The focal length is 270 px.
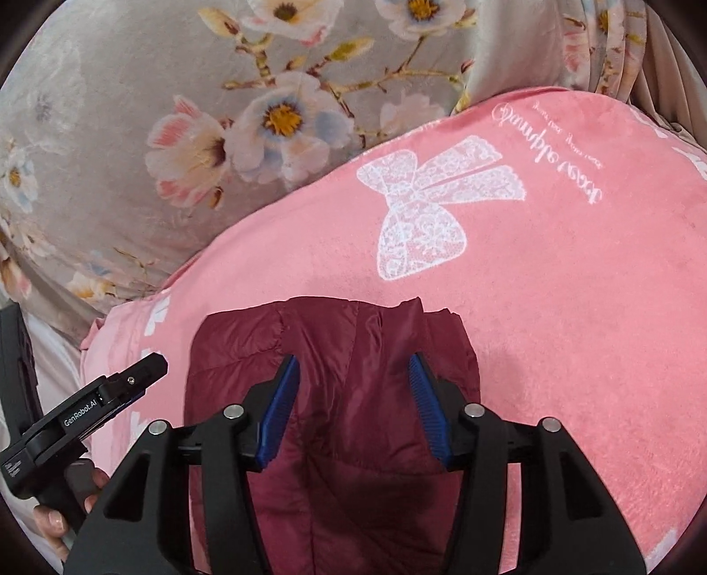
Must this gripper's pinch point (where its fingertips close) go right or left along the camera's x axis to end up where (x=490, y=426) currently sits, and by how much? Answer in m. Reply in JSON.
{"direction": "right", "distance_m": 0.039}

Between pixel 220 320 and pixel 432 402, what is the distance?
0.195 meters

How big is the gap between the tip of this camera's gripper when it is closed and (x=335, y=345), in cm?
3.3

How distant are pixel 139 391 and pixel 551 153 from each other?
0.536 m

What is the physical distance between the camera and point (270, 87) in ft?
1.062

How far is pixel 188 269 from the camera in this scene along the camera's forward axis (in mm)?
560

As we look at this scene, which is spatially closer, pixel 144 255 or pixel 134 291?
pixel 144 255

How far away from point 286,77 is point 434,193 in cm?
29.0

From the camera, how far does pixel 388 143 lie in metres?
0.450

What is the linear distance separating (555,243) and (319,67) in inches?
15.98

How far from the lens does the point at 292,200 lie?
1.607ft

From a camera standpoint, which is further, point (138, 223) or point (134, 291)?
point (134, 291)

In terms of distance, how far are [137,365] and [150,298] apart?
0.635m

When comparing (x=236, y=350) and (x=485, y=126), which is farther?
(x=485, y=126)

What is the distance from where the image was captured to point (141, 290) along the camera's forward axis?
60.2 cm

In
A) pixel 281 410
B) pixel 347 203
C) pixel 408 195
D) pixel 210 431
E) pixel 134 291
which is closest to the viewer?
pixel 210 431

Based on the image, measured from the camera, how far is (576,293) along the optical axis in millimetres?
187

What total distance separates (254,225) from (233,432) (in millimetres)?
475

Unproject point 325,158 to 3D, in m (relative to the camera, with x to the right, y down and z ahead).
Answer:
(-0.052, -0.241, 0.469)

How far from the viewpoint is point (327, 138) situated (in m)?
0.433

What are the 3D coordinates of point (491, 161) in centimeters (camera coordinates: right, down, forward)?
(20.2, -18.5, 33.1)

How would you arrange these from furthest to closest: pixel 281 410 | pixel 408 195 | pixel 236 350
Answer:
pixel 408 195 > pixel 236 350 > pixel 281 410

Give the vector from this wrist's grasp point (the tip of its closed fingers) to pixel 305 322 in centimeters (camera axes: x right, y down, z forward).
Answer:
(-3.2, -1.4, 4.7)

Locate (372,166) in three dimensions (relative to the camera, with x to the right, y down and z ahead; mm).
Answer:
(34, -212, 445)

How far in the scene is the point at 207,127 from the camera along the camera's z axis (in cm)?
33.4

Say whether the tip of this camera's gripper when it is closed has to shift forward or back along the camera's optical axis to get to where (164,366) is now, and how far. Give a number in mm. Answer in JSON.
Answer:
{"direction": "forward", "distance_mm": 29}

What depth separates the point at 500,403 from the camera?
0.175 m
